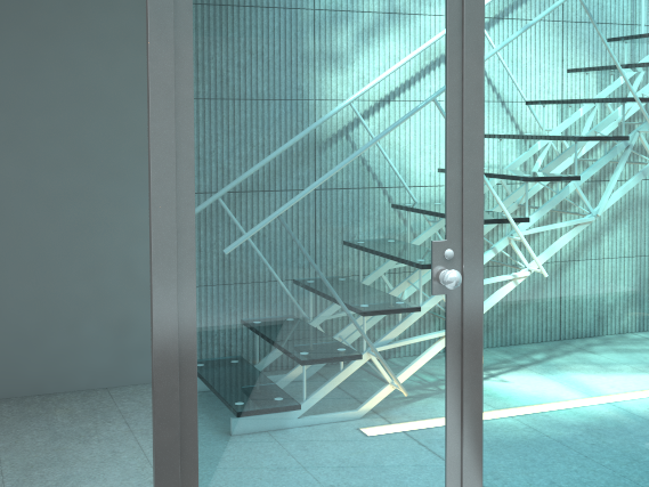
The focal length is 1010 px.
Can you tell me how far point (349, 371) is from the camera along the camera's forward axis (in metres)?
2.59

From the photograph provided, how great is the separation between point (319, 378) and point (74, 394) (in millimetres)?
2026

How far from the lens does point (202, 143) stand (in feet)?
7.87

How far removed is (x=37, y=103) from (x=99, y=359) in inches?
43.0

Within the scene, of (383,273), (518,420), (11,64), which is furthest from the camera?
(11,64)

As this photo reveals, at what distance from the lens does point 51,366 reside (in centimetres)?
431

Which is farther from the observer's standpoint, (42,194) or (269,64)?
(42,194)

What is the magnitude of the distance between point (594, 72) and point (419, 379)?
971 mm

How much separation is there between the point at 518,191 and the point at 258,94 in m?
0.76

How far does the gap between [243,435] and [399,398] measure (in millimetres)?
416

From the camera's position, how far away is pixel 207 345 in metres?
2.46

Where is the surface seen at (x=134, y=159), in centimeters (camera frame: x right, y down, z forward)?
(-79, -36, 431)

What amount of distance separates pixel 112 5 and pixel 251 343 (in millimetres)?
2224

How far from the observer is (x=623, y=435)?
2.90 metres

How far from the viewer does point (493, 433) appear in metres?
2.75

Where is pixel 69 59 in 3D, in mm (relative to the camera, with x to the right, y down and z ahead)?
(-1036, -750, 4184)

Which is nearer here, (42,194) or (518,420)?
(518,420)

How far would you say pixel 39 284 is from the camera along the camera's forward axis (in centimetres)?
425

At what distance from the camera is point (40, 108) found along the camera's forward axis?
417cm

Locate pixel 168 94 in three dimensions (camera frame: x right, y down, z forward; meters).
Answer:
(-0.36, -0.34, 2.35)

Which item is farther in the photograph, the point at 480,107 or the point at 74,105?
the point at 74,105

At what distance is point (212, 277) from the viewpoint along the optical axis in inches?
96.2

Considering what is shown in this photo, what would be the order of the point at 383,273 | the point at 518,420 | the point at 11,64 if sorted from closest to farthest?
the point at 383,273 < the point at 518,420 < the point at 11,64
